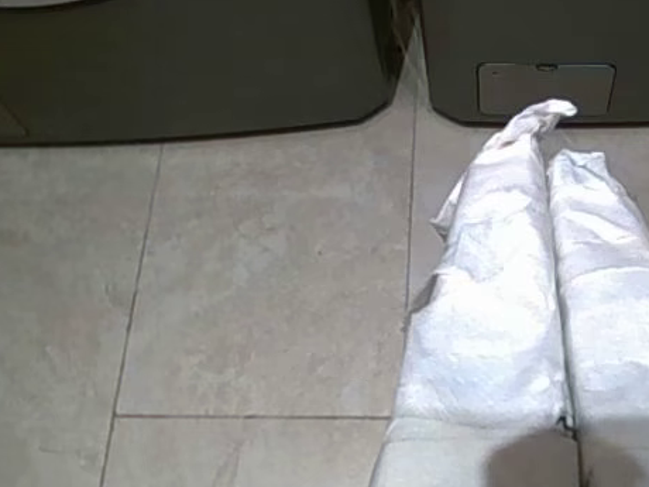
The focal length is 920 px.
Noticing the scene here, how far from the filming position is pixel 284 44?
3.560 feet

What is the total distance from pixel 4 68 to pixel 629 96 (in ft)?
2.48

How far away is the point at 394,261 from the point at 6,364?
49.4 centimetres

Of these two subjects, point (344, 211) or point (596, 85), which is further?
point (344, 211)

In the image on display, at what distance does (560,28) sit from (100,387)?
69.3 cm

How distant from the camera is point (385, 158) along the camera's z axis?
1229 millimetres

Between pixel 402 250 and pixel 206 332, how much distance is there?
0.26 metres

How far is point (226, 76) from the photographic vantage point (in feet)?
3.76

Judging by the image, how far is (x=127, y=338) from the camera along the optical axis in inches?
46.75

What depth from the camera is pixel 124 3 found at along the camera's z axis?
1021 mm

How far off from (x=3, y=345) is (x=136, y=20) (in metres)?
0.45

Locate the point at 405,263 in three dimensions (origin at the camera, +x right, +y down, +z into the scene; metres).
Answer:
(0.106, 0.023, 1.157)

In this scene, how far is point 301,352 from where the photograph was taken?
1136 mm

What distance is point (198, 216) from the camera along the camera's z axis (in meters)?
1.24

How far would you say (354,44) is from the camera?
1096 millimetres

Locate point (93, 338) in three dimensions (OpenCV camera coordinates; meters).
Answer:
(-0.279, 0.115, 1.196)

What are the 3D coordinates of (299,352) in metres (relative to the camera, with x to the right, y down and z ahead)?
(-0.025, 0.130, 1.137)

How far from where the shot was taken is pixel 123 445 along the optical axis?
113.0cm

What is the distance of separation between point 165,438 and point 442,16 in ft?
1.93
